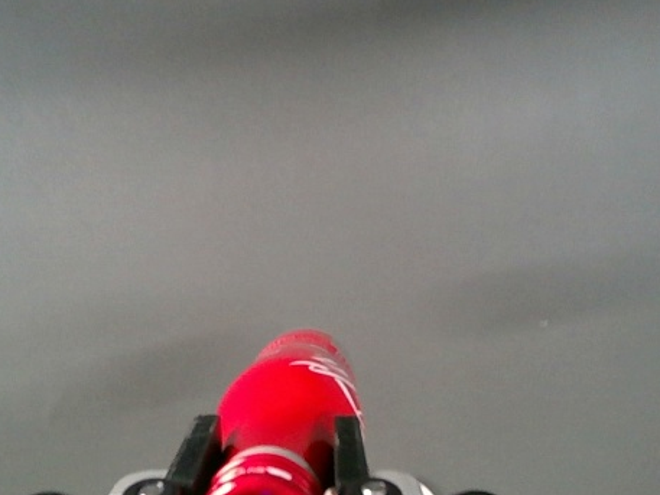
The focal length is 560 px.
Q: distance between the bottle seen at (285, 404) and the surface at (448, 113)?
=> roughly 403 mm
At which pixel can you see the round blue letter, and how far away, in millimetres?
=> The camera can't see the round blue letter from here.
